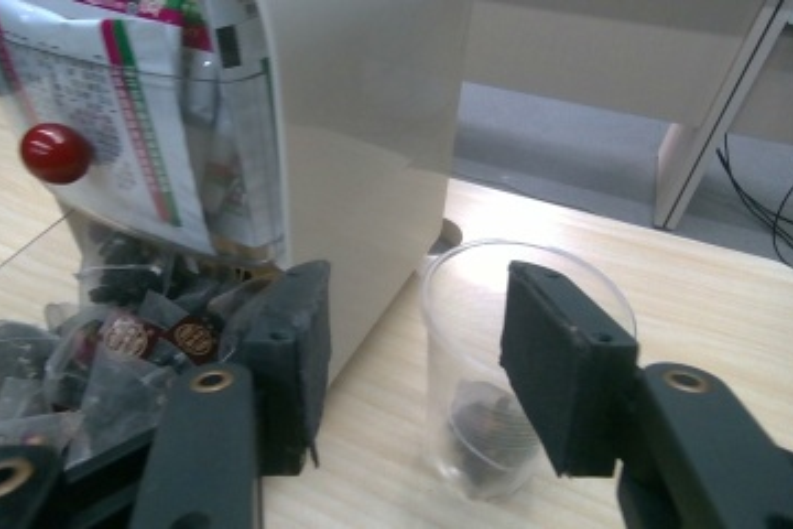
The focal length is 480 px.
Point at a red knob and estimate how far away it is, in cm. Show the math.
Pixel: (56, 155)
Endpoints: (42, 180), (67, 129)
Span in pixels = √((67 - 42)² + (180 - 129)²) = 57 px
Physical span ≈ 1.6 cm
Depth = focal length × physical span / span in pixels = 480 × 1.6 / 57 = 13.5 cm
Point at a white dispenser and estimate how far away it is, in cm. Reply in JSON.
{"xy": [360, 142], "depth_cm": 16.3}
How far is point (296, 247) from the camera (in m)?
0.149
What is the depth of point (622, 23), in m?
1.193
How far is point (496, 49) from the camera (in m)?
1.351
